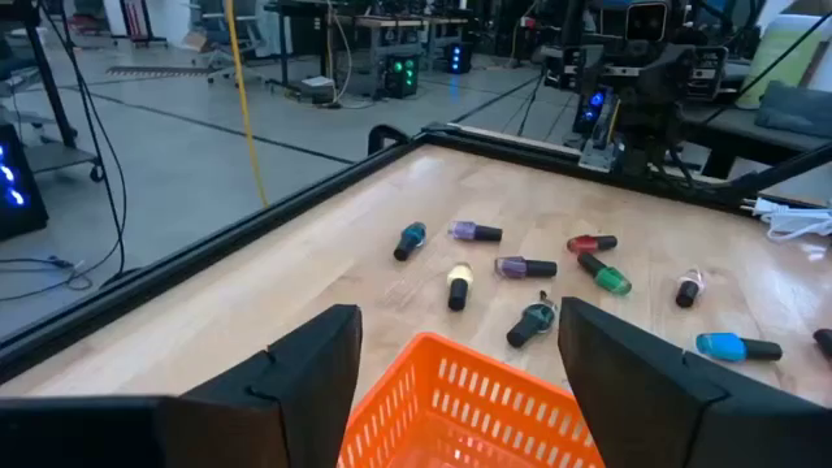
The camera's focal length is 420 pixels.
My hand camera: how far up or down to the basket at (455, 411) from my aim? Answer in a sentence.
It's 14.3 centimetres down.
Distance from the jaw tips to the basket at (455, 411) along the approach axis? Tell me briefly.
12.1 centimetres along the approach axis.
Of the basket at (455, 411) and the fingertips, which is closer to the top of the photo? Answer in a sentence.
The fingertips are nearer the top of the photo than the basket at (455, 411).
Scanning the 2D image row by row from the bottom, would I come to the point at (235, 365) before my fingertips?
Yes.
